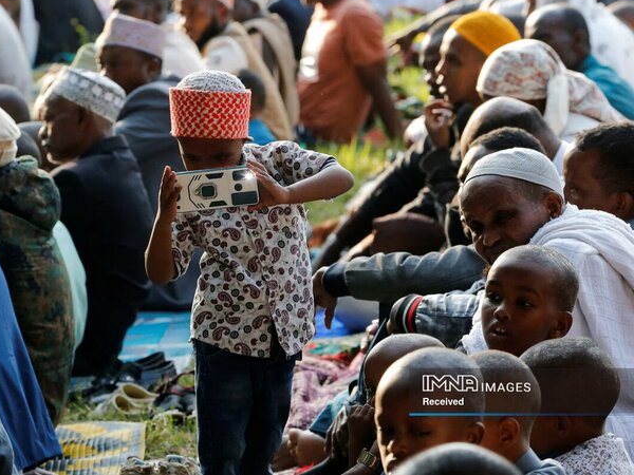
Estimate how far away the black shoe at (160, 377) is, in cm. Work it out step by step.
Opposite edges: (139, 384), (175, 367)
True size across the view ~ 20.4 cm
Apparent size = sqrt((175 - 139)**2 + (384 - 367)**2) = 40 px
Focal length ~ 2650 px
Depth = focal length * true size / apparent size = 2650 * 20.4 / 40 = 1351.5 cm
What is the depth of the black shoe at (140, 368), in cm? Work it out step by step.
Opposite edges: (117, 379), (169, 362)
True size across the view ~ 28.5 cm
Apparent size = sqrt((169 - 117)**2 + (379 - 362)**2) = 55 px
Depth = focal length * true size / apparent size = 2650 * 28.5 / 55 = 1373.2 cm
